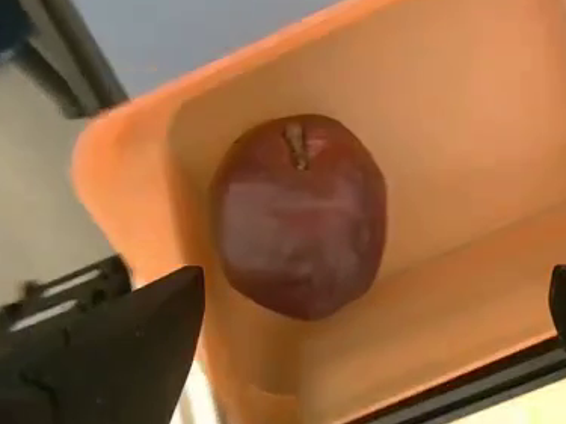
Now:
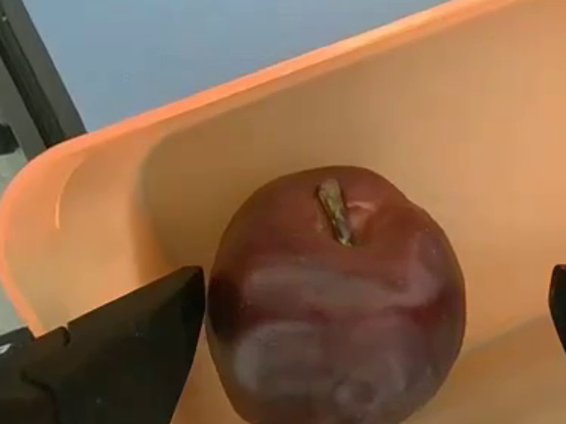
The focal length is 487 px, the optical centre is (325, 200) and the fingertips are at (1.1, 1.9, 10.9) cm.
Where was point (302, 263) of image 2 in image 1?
[270, 182]
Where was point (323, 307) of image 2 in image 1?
[283, 210]
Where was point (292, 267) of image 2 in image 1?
[262, 185]
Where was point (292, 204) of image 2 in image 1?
[264, 143]
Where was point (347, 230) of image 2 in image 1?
[304, 159]
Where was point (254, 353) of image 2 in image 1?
[237, 243]
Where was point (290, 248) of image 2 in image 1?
[261, 173]
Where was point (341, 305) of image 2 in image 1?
[295, 208]
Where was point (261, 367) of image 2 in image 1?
[244, 253]
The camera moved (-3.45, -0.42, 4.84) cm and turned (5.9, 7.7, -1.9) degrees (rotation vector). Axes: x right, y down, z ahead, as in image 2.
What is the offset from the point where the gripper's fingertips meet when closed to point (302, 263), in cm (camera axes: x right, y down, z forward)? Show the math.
In image 1: (270, 182)
Lens distortion: small
With the camera's turn undone = (270, 182) rotated by (-5.9, -7.7, 1.9) degrees = (202, 229)
Parallax in x = 202 − 302 = -100 px
Pixels from centre = 202 − 325 = -123 px
Depth = (focal length × move right − pixels from centre × move ahead) / parallax = (487 × (-3.45) − (-123) × 4.84) / (-100) = (-1680.15 − (-595.32)) / (-100) = -1084.83 / (-100) = 10.8 cm
Right of the camera = (x − centre x) × depth / focal length = (302 − 325) × 10.8 / 487 = -0.5 cm
Down from the camera = (y − centre y) × depth / focal length = (263 − 200) × 10.8 / 487 = 1.4 cm
From the fingertips = (right, down, depth) − fingertips = (-0.5, 1.4, 10.8) − (1.1, 1.9, 10.9) = (-1.6, -0.5, -0.1) cm
If I closed now, would that point be between the fingertips? yes
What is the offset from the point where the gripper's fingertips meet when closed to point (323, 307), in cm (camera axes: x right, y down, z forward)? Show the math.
In image 1: (283, 210)
Lens distortion: small
With the camera's turn undone = (283, 210) rotated by (-5.9, -7.7, 1.9) degrees = (214, 259)
Parallax in x = 214 − 323 = -109 px
Pixels from centre = 214 − 325 = -111 px
Depth = (focal length × move right − pixels from centre × move ahead) / parallax = (487 × (-3.45) − (-111) × 4.84) / (-109) = (-1680.15 − (-537.24)) / (-109) = -1142.91 / (-109) = 10.5 cm
Right of the camera = (x − centre x) × depth / focal length = (323 − 325) × 10.5 / 487 = 0.0 cm
Down from the camera = (y − centre y) × depth / focal length = (307 − 200) × 10.5 / 487 = 2.3 cm
From the fingertips = (right, down, depth) − fingertips = (0.0, 2.3, 10.5) − (1.1, 1.9, 10.9) = (-1.1, 0.4, -0.4) cm
If I closed now, would that point be between the fingertips? yes
